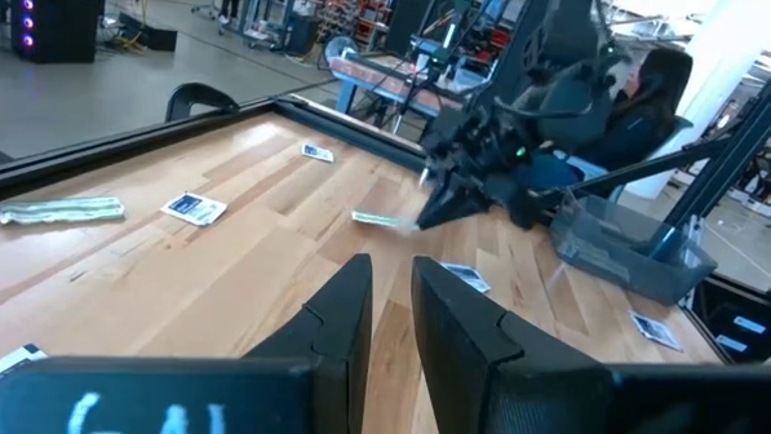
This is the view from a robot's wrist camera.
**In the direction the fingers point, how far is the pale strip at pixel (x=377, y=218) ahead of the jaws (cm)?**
39.9

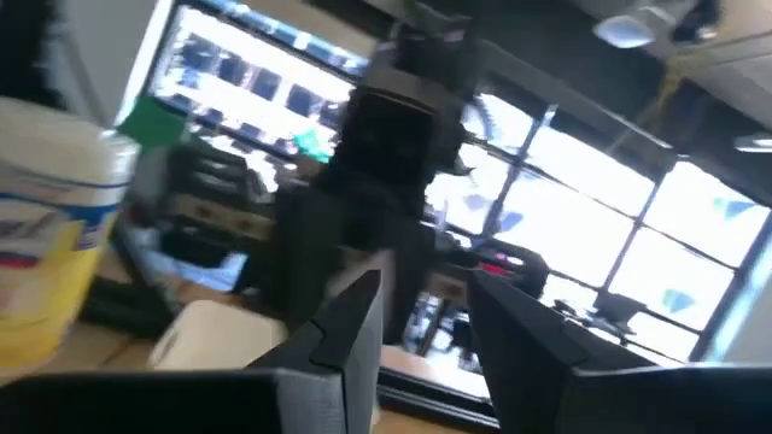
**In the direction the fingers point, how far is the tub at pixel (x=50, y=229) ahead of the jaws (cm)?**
18.9

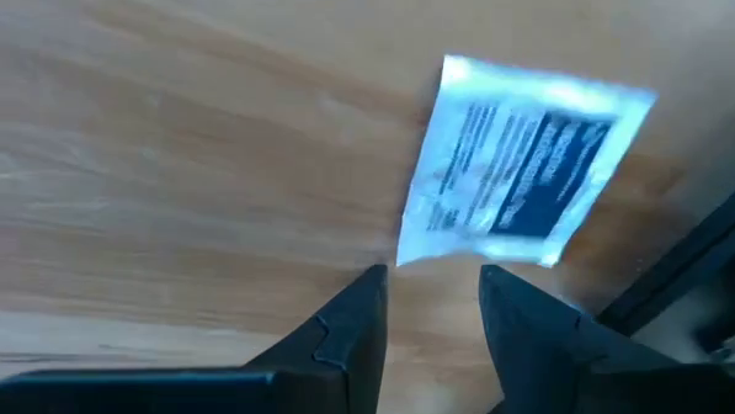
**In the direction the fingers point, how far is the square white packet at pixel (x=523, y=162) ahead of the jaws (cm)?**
0.8

